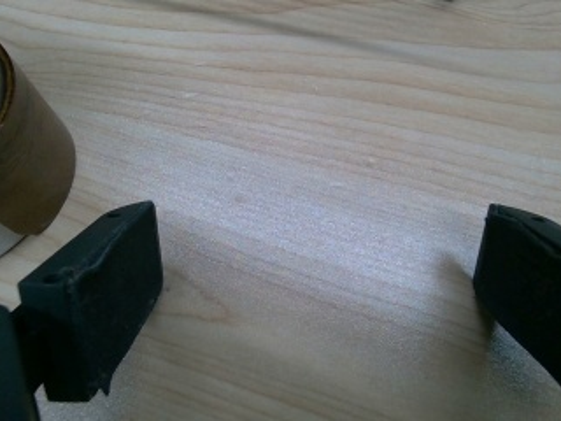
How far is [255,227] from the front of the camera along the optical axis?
10.7 centimetres

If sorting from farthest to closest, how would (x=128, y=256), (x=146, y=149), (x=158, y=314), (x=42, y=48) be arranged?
(x=42, y=48) → (x=146, y=149) → (x=158, y=314) → (x=128, y=256)

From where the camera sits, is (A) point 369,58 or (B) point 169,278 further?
(A) point 369,58

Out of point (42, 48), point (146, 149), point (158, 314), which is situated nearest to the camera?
point (158, 314)

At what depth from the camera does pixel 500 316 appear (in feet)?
0.265

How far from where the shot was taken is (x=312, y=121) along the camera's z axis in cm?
12.3

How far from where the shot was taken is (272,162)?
11.6 cm

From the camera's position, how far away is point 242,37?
0.464ft

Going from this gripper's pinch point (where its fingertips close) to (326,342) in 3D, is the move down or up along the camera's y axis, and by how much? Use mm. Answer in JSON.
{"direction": "down", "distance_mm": 26}

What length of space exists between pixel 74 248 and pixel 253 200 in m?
0.052

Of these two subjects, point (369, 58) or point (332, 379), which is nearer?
point (332, 379)

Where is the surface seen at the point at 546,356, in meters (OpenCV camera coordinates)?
(0.048, 0.027, 0.068)

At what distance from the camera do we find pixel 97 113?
0.126 metres

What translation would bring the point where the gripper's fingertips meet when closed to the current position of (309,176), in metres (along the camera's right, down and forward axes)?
(-0.002, -0.017, 0.002)

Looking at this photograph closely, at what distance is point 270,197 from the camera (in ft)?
0.364

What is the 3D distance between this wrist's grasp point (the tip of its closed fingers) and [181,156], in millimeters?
47

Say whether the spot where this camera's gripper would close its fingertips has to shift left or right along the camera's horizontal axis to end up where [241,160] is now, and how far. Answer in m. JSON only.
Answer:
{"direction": "left", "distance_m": 0.022}

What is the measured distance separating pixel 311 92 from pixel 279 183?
0.037 meters

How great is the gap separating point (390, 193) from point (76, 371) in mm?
87

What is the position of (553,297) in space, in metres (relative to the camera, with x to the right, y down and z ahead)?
(0.048, 0.015, 0.066)

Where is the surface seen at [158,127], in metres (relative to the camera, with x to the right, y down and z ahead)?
(-0.039, -0.027, 0.123)

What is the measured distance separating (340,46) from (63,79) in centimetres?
9.9

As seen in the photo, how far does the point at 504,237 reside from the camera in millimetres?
78

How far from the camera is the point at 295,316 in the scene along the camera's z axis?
0.096 m

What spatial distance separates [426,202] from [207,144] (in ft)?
0.224

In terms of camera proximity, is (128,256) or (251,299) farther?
(251,299)
